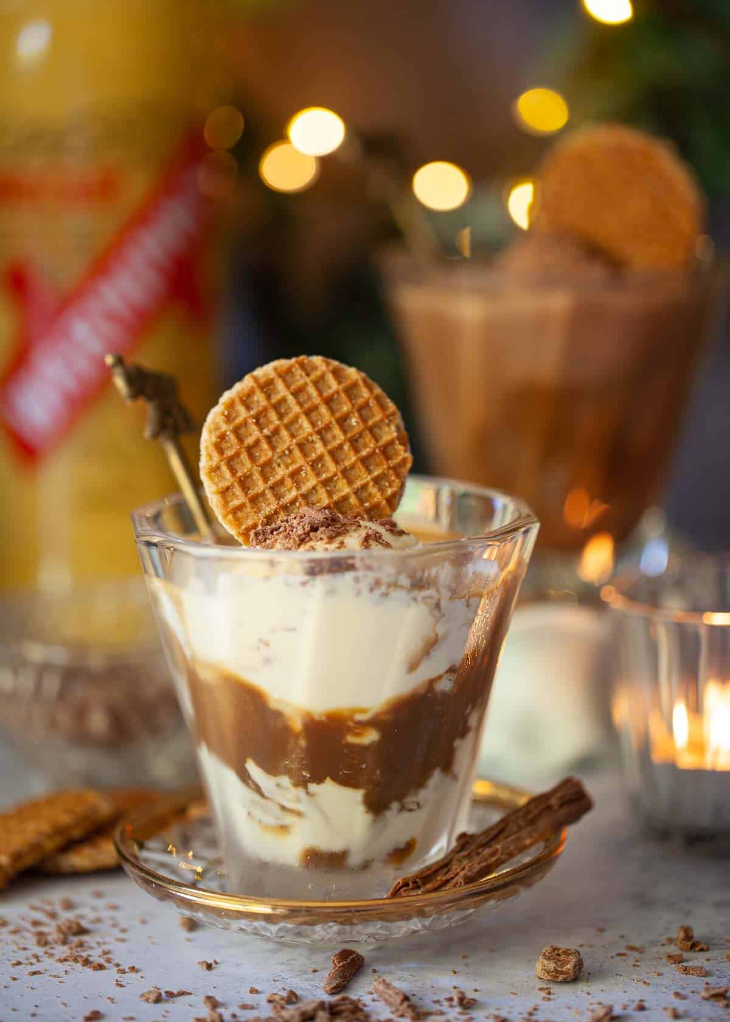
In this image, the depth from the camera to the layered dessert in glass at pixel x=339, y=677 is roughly 384 millimetres.
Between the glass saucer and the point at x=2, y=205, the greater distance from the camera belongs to the point at x=2, y=205.
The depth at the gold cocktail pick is 437 millimetres.
